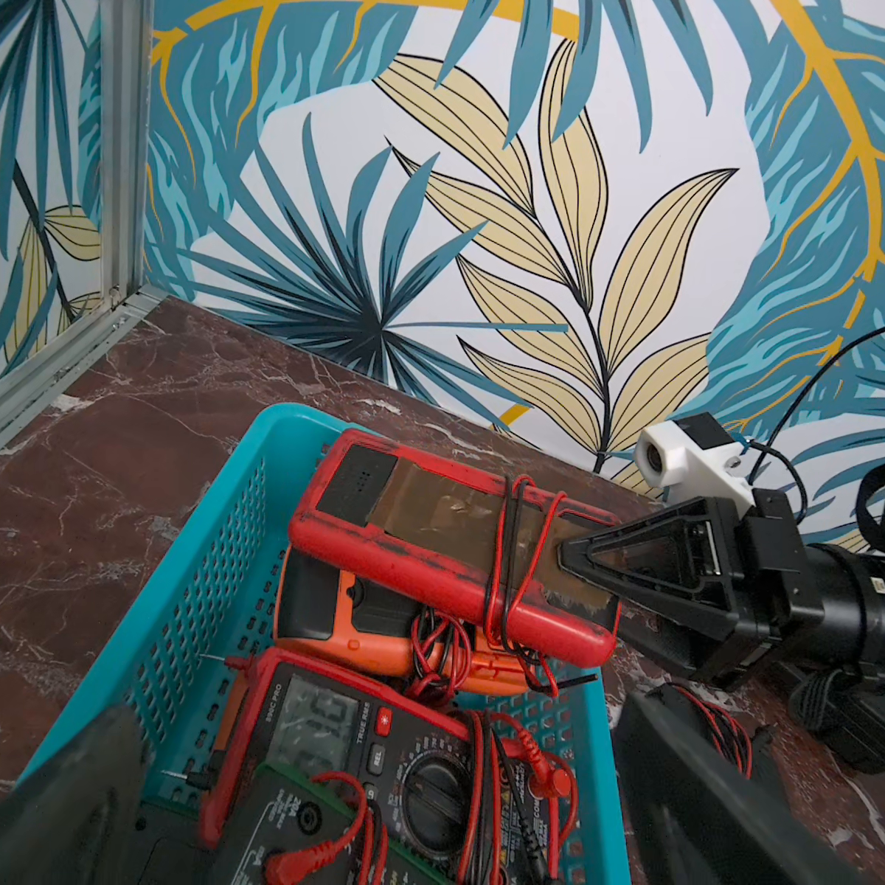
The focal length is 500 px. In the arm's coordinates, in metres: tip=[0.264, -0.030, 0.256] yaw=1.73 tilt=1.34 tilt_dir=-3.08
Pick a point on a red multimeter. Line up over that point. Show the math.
Red multimeter: pixel (398, 511)
Where the gripper would land: (244, 861)
Offset right in the picture ~ 0.060 m
Offset up in the picture ~ 0.163 m
Picture right, in the arm's axes = (cos(yaw), sin(yaw)) = (cos(1.73), sin(1.73)) = (-0.159, 0.987)
Picture up, in the arm's axes = (-sin(yaw), cos(yaw)) = (-0.987, -0.159)
Move = offset right * picture right + offset up * picture up = 0.060 * (-0.159, 0.987) + 0.163 * (-0.987, -0.159) = (-0.170, 0.033) m
Target = tip + move = (0.264, -0.030) + (-0.170, 0.033) = (0.094, 0.003) m
Length of the move = sqrt((-0.170)**2 + 0.033**2) = 0.173 m
Already lined up (within 0.02 m)? 0.173 >= 0.02, so no
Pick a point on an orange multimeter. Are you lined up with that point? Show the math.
Orange multimeter: pixel (339, 619)
Where the gripper would land: (244, 861)
Offset right in the picture ~ 0.044 m
Offset up in the picture ~ 0.122 m
Picture right, in the arm's axes = (cos(yaw), sin(yaw)) = (cos(1.73), sin(1.73)) = (-0.159, 0.987)
Picture up, in the arm's axes = (-sin(yaw), cos(yaw)) = (-0.987, -0.159)
Move = offset right * picture right + offset up * picture up = 0.044 * (-0.159, 0.987) + 0.122 * (-0.987, -0.159) = (-0.127, 0.024) m
Target = tip + move = (0.264, -0.030) + (-0.127, 0.024) = (0.137, -0.006) m
Length of the move = sqrt((-0.127)**2 + 0.024**2) = 0.129 m
Lined up (within 0.02 m)? 0.129 >= 0.02, so no
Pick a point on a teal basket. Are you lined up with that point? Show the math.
Teal basket: pixel (201, 610)
Where the gripper would land: (244, 861)
Offset right in the picture ~ -0.035 m
Offset up in the picture ~ 0.124 m
Picture right, in the arm's axes = (cos(yaw), sin(yaw)) = (cos(1.73), sin(1.73)) = (-0.159, 0.987)
Picture up, in the arm's axes = (-sin(yaw), cos(yaw)) = (-0.987, -0.159)
Move = offset right * picture right + offset up * picture up = -0.035 * (-0.159, 0.987) + 0.124 * (-0.987, -0.159) = (-0.117, -0.054) m
Target = tip + move = (0.264, -0.030) + (-0.117, -0.054) = (0.147, -0.084) m
Length of the move = sqrt((-0.117)**2 + (-0.054)**2) = 0.129 m
Lined up (within 0.02 m)? 0.129 >= 0.02, so no
